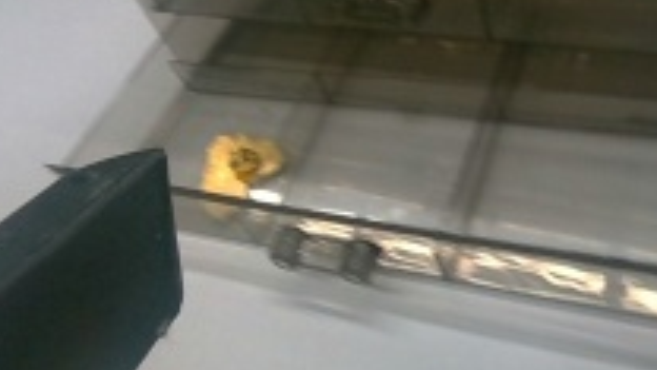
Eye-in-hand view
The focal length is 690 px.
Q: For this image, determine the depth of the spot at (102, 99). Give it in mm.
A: 339
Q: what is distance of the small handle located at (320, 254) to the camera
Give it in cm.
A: 21.5
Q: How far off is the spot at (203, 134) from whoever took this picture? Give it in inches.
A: 11.6
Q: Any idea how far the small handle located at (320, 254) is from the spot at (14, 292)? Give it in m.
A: 0.151
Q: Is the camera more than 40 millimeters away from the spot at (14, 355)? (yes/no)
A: yes
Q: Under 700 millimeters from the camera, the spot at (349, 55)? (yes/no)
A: yes
